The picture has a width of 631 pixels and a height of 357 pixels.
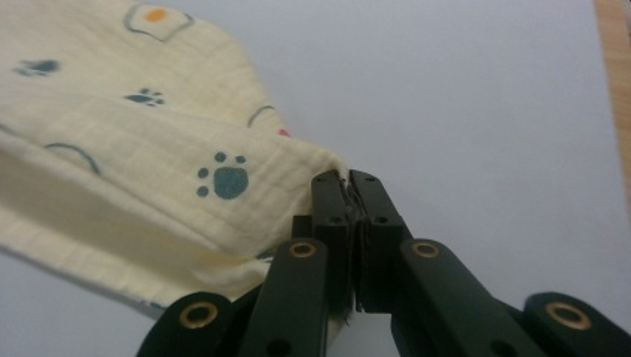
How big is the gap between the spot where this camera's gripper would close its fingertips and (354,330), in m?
0.050

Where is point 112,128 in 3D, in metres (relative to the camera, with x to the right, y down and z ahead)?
(-0.085, -0.021, 0.135)

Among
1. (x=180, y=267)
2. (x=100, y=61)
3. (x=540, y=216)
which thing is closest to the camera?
(x=180, y=267)

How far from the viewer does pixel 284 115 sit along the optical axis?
0.573 feet

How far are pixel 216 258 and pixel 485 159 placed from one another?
0.448 feet

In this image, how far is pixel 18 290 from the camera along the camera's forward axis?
4.80 inches

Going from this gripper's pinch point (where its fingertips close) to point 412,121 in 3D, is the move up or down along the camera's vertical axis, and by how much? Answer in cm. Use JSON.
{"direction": "up", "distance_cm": 3.8}

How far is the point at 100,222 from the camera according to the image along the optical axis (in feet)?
0.392

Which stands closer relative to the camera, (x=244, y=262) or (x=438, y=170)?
(x=244, y=262)

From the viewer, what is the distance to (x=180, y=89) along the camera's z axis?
176 mm

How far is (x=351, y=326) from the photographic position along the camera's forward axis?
0.118m

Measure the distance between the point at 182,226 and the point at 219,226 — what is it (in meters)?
0.012

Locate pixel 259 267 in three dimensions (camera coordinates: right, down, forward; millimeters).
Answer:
(-19, 30, 109)

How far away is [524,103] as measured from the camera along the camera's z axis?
189mm

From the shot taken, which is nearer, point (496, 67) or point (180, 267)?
point (180, 267)

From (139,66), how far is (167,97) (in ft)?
0.101

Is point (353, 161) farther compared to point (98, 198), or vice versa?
point (353, 161)

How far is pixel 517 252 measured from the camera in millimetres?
137

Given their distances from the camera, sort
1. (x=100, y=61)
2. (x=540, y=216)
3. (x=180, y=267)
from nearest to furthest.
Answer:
(x=180, y=267) → (x=540, y=216) → (x=100, y=61)

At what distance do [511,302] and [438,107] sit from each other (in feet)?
0.348

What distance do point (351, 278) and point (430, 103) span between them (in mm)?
135

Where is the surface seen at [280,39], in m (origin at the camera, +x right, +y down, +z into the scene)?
(-0.023, -0.091, 0.212)

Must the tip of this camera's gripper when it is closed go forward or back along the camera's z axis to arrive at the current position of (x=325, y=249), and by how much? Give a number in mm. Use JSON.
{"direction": "back", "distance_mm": 40}

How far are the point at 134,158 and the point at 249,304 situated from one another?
93 millimetres

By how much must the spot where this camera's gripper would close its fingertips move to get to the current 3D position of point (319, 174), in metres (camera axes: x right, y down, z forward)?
(-0.007, -0.008, 0.008)

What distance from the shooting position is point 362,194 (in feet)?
0.306

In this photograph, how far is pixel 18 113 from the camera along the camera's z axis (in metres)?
0.136
